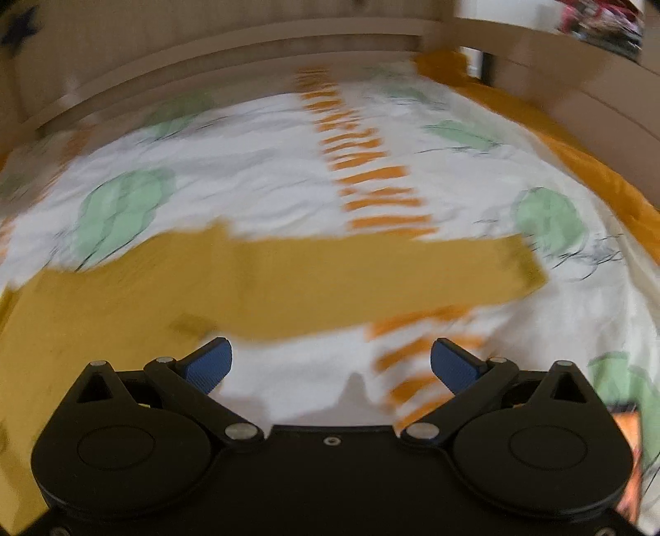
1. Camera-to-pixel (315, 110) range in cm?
56.8
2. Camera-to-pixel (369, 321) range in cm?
24.9
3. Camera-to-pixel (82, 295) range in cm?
29.8
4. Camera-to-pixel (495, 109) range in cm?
55.5
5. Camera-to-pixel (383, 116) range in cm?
53.0
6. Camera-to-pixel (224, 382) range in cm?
22.6
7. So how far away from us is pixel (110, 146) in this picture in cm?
66.3
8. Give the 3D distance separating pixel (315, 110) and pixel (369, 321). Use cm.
49.1
